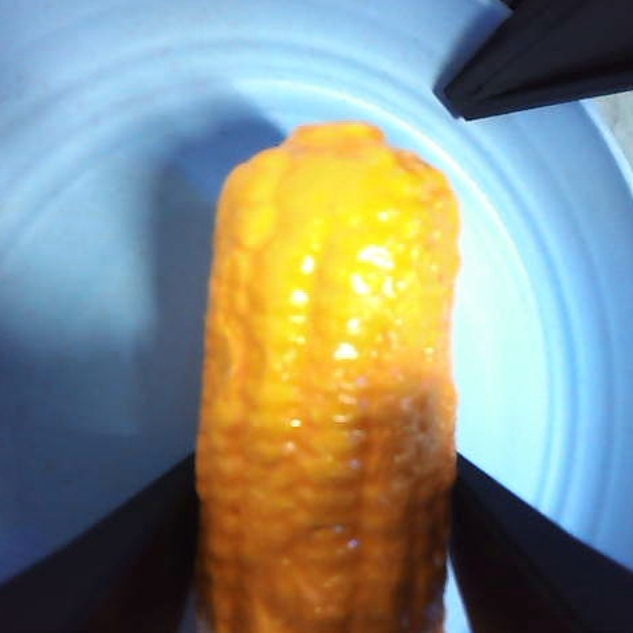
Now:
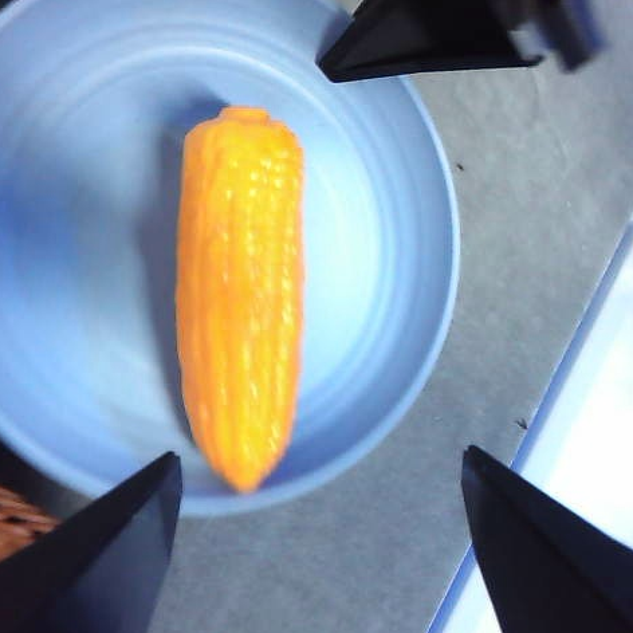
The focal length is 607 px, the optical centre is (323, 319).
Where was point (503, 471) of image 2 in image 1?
on the gripper
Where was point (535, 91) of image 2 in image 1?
hidden
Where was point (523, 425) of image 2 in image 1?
hidden
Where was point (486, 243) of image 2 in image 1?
hidden
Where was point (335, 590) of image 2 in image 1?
out of view
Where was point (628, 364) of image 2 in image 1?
out of view
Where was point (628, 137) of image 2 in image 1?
out of view
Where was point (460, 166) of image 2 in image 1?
hidden
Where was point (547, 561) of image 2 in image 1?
on the gripper
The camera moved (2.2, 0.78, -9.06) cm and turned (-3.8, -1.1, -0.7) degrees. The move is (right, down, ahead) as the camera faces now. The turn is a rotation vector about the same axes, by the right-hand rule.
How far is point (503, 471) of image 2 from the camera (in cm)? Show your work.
Same point in image 1: it moves with the camera, so can't triangulate
Depth by eye ≈ 10.9 cm
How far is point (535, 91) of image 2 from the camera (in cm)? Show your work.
Same point in image 1: hidden, so can't triangulate
Depth by eye ≈ 40.1 cm
